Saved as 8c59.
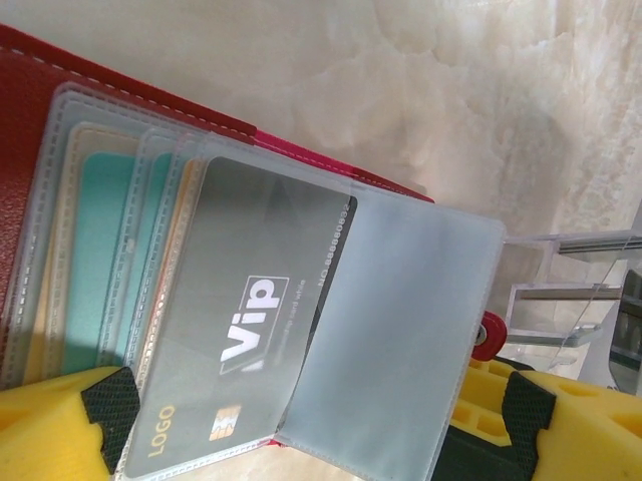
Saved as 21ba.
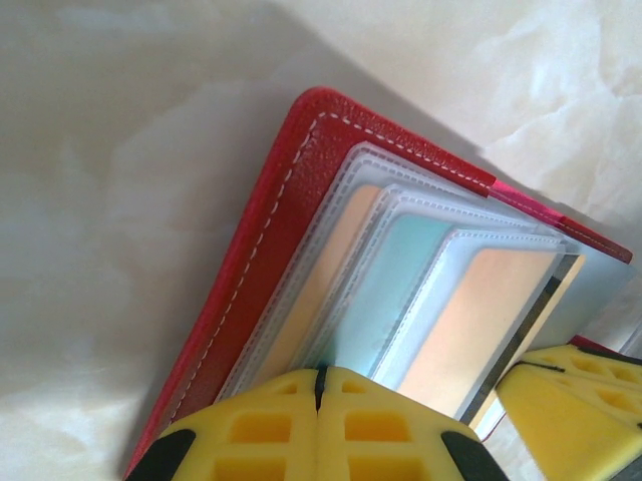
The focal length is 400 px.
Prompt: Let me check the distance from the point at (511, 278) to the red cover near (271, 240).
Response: About 3.0 in

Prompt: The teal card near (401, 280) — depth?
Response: About 3.6 in

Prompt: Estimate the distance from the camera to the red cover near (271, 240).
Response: About 3.0 in

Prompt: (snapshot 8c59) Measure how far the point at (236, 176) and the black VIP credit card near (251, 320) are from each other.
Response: About 1.7 in

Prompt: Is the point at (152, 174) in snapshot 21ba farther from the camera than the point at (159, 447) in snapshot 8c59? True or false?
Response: False

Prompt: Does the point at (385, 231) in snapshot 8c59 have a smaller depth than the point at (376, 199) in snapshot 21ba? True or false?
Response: False

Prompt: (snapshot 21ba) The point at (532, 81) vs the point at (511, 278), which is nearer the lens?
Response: The point at (532, 81)

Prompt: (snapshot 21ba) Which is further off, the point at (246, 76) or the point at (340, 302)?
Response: The point at (340, 302)

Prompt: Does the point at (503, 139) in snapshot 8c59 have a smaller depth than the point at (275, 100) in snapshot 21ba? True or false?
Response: False

